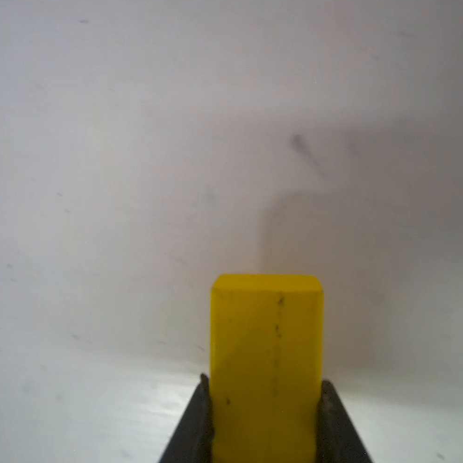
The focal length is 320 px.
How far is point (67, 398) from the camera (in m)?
0.118
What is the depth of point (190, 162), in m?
0.112
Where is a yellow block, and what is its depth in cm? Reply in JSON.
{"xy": [264, 308], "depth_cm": 7.9}
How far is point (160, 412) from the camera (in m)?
0.116
